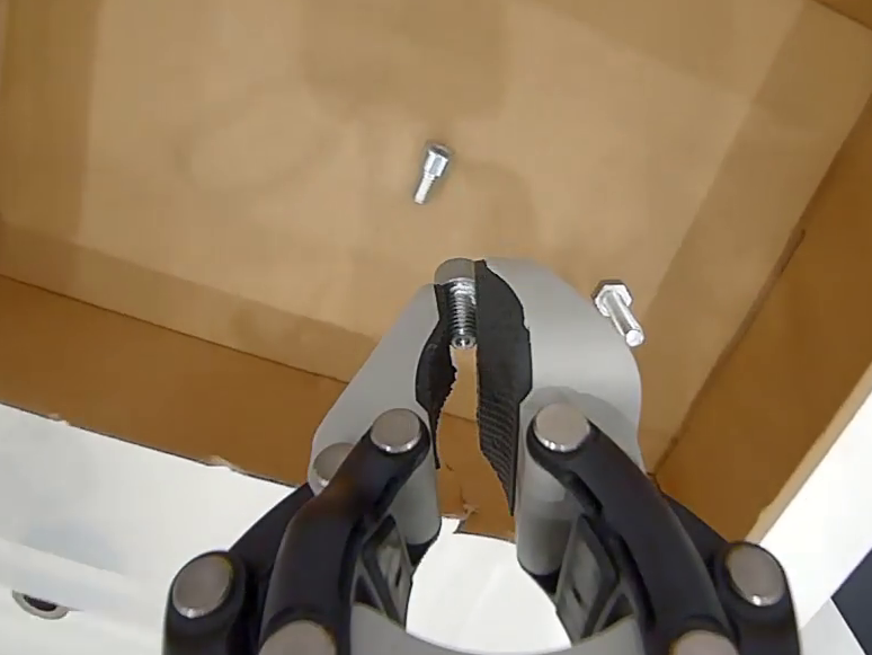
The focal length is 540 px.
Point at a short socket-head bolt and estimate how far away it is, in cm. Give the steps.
Position in the image: (430, 170)
Edge pixels: (426, 203), (440, 145)
Apparent span = sqrt((440 - 426)^2 + (203 - 145)^2) = 60 px
True span ≈ 2.2 cm
Distance from the camera = focal length * true span / apparent span = 540 * 2.2 / 60 = 19.8 cm
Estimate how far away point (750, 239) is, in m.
0.210
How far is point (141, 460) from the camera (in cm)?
17.8
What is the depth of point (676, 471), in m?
0.237
